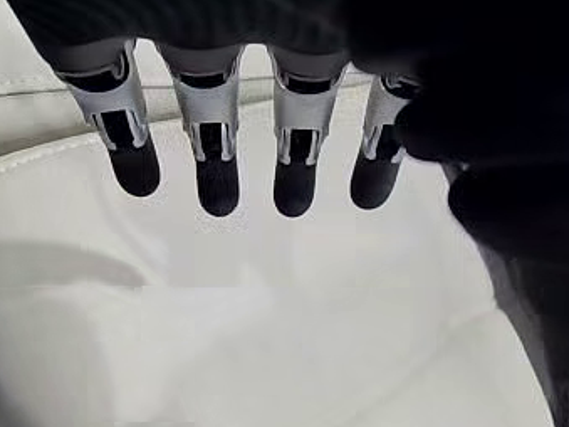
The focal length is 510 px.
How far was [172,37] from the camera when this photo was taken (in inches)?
3.32

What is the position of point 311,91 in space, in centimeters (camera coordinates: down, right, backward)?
(-3.1, 0.7, -13.7)

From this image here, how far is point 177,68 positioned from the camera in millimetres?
118

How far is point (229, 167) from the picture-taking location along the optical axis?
0.16 m

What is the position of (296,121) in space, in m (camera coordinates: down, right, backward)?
(-0.026, 0.004, -0.149)

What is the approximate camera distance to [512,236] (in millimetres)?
58

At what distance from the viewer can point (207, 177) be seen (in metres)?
0.16

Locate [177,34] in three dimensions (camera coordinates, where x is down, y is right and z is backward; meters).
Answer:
(-0.027, -0.016, -0.083)

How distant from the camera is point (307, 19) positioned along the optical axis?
0.226ft

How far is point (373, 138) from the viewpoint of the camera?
0.14 metres

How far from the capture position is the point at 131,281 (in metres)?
0.22

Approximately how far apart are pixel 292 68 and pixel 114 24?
51mm

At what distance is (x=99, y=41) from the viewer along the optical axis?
0.09 m
